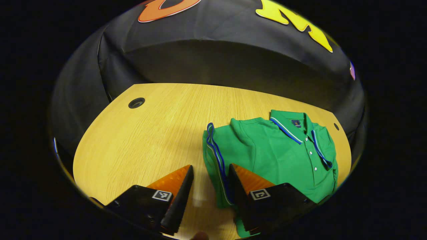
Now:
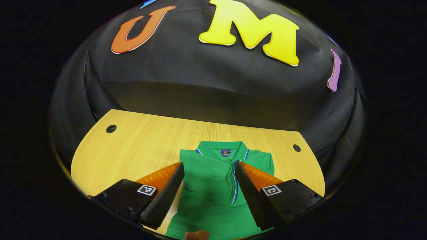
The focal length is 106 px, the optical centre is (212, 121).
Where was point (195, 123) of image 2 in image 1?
[252, 94]
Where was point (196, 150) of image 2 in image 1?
[272, 118]
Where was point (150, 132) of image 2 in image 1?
[200, 100]
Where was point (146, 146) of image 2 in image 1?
[201, 117]
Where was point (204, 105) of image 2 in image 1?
[264, 73]
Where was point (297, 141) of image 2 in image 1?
[333, 121]
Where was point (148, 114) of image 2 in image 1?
[189, 84]
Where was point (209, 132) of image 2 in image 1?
[270, 102]
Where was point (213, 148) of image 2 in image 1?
[285, 117]
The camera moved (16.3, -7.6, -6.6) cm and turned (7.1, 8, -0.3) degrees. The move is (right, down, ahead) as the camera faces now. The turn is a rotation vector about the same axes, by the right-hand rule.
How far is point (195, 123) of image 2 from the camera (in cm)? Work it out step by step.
In image 1: (252, 94)
Lens distortion: too large to triangulate
Depth ~ 44.0 cm
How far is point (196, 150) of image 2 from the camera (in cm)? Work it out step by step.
In image 1: (272, 118)
Lens distortion: too large to triangulate
Depth ~ 32.0 cm
